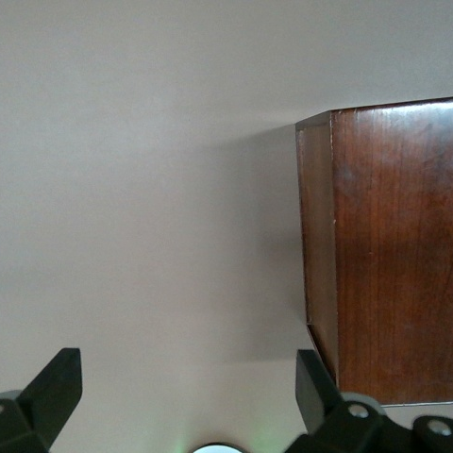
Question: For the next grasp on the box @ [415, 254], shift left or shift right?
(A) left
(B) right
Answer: B

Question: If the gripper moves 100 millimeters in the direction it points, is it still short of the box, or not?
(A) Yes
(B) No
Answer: A

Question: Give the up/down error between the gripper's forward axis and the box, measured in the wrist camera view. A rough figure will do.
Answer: up 17 millimeters

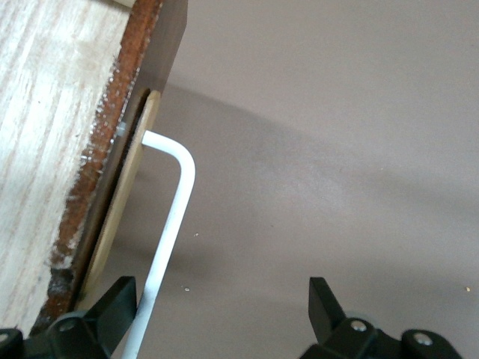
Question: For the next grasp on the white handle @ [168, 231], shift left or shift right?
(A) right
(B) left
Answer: B

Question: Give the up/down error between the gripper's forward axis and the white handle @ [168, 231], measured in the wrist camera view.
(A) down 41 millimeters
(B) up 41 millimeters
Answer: B

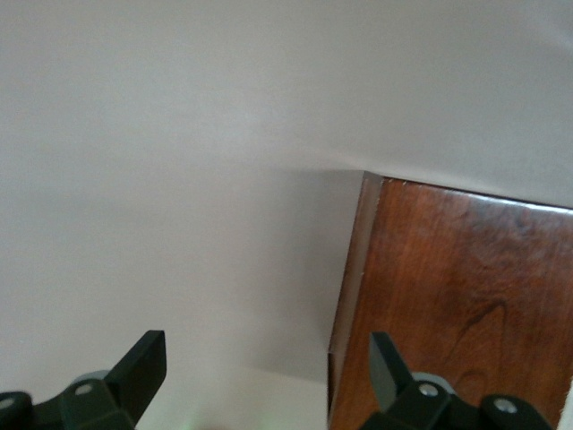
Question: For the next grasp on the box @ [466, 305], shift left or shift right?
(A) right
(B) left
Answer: A

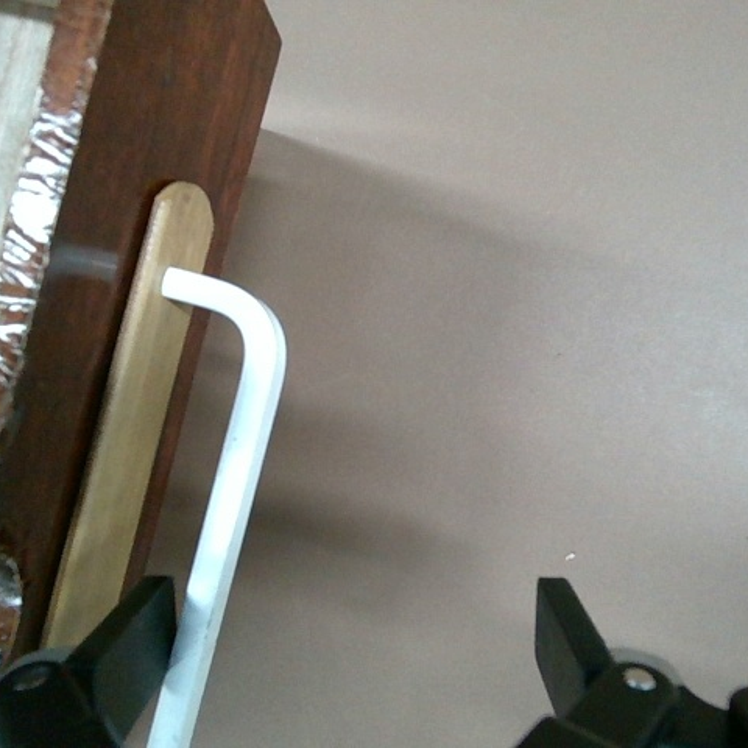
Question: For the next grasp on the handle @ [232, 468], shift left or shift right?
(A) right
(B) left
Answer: B

